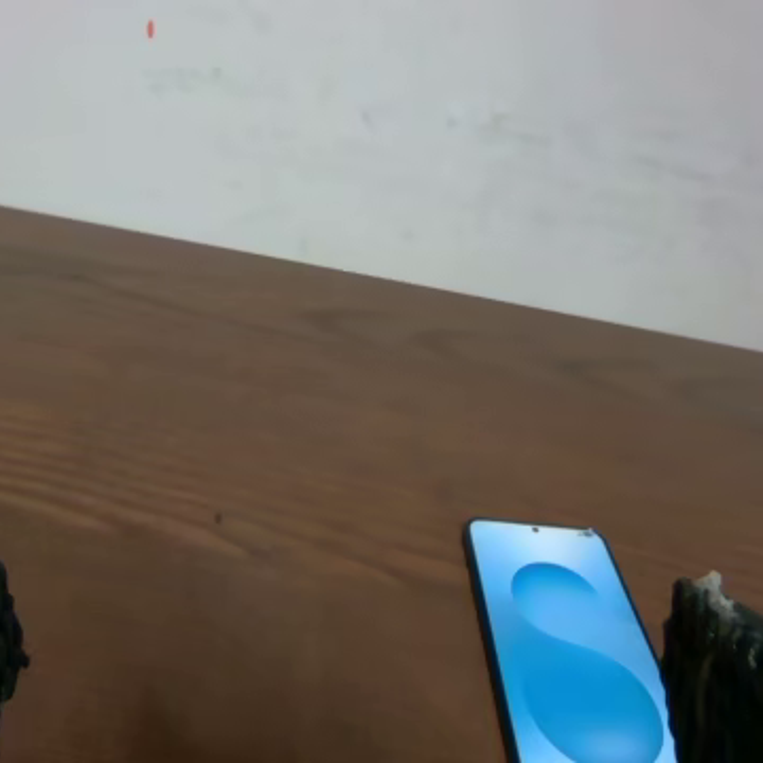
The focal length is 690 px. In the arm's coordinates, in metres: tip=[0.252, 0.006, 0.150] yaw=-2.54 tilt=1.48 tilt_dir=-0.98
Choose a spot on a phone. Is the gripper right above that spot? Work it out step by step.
Phone: at (577, 679)
Going straight down, the gripper lands: below the picture
Gap right in the picture ≈ 0.121 m
Gap up in the picture ≈ 0.113 m
Picture right, in the arm's axes = (cos(yaw), sin(yaw)) = (cos(-2.54), sin(-2.54)) = (-0.824, -0.566)
Picture up, in the arm's axes = (-sin(yaw), cos(yaw)) = (0.566, -0.824)
Move = gap right × picture right + gap up × picture up = 0.121 × (-0.824, -0.566) + 0.113 × (0.566, -0.824) = (-0.036, -0.162) m
New position = tip + move = (0.252, 0.006) + (-0.036, -0.162) = (0.216, -0.156) m
Length of the move = √((-0.036)² + (-0.162)²) = 0.166 m
Lined up (within 0.02 m)? 0.166 ≥ 0.02, so no
